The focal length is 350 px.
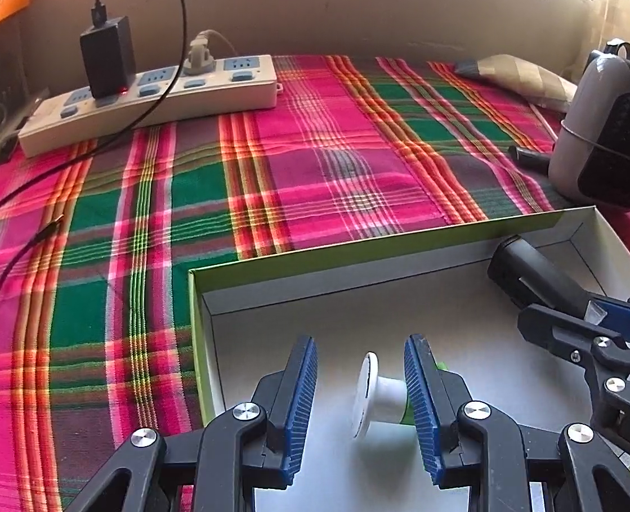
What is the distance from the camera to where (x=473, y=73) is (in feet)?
1.208

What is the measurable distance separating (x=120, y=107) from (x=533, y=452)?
0.325 meters

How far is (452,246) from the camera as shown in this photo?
0.162 meters

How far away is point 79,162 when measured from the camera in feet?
0.756

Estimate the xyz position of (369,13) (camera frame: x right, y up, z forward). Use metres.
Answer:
(0.064, 0.336, 0.390)

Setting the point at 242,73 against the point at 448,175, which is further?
the point at 242,73

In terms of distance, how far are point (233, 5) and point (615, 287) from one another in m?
0.496

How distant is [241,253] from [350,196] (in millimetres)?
77

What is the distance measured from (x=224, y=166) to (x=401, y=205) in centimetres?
11.8

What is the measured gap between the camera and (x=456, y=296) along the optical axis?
167mm

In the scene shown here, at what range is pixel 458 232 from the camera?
0.154 m

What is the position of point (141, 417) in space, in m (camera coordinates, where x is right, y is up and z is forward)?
(-0.077, -0.068, 0.124)

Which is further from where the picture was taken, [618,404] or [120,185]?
[120,185]

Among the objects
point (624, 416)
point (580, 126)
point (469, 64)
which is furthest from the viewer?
point (469, 64)

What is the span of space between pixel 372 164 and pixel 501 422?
0.646 ft

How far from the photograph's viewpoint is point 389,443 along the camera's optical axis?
123 millimetres

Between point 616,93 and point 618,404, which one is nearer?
point 618,404

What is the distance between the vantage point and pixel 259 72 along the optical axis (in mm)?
270

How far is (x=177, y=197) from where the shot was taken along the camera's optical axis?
20.4cm

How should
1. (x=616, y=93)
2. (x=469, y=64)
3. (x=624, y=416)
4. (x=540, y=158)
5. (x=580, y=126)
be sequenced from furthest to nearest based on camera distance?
1. (x=469, y=64)
2. (x=540, y=158)
3. (x=580, y=126)
4. (x=616, y=93)
5. (x=624, y=416)

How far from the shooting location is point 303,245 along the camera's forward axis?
184 mm

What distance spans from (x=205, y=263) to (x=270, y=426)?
116 millimetres

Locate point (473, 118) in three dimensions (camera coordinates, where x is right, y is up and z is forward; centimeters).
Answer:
(15.6, 14.0, 30.4)
